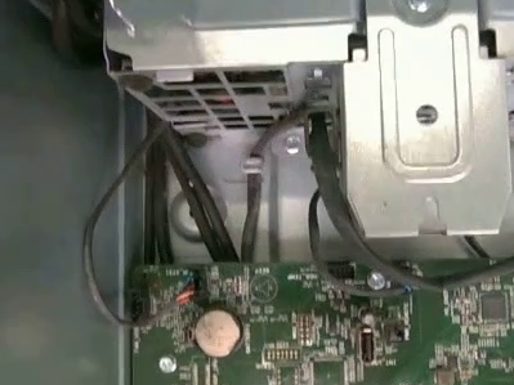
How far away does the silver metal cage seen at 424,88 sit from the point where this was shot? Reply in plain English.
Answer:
That's 151 millimetres.
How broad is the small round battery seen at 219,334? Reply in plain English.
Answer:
Around 21 millimetres across.
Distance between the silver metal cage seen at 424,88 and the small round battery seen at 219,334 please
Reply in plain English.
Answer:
About 136 millimetres.
